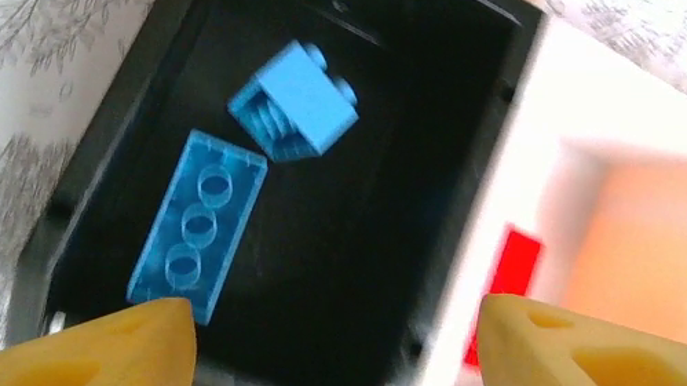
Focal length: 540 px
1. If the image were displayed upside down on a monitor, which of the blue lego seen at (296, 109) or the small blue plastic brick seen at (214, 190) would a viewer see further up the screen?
the small blue plastic brick
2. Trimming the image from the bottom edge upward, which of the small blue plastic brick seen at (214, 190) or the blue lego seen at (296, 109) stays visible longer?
the blue lego
